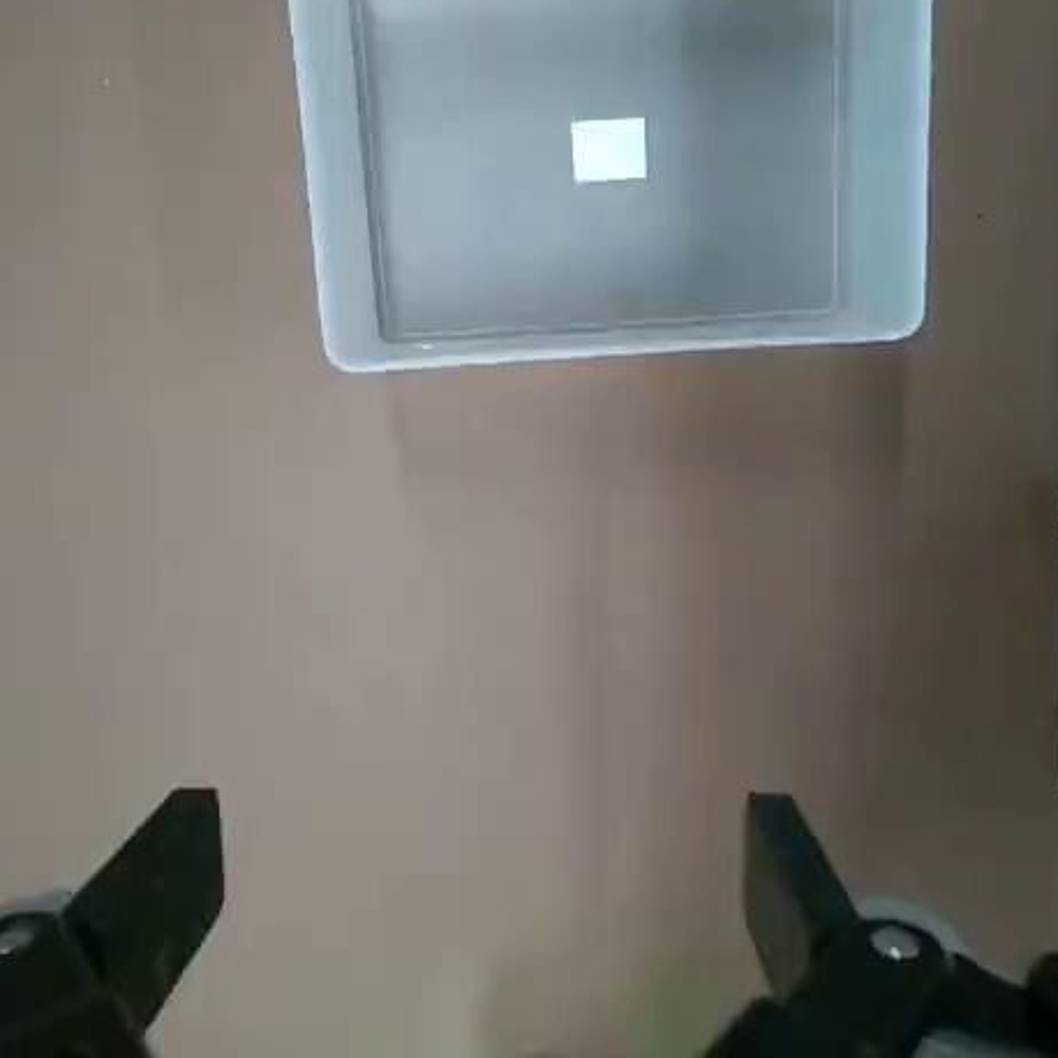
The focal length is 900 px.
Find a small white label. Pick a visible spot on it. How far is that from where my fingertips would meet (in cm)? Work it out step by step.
Where the fingertips would meet: pixel (490, 807), depth ≈ 15.6 cm
Small white label: pixel (608, 144), depth ≈ 55.4 cm
Ahead = object depth - fingertip depth = 55.4 - 15.6 = 39.8 cm
Right of the fingertips ≈ 5.2 cm
Down from the fingertips ≈ -28.1 cm
Distance = sqrt(ahead^2 + right^2 + down^2) = sqrt(39.8^2 + 5.2^2 + (-28.1)^2) = 49.0 cm
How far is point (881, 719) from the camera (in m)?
0.621
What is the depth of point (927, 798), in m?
0.631
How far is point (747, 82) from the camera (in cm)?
54.6
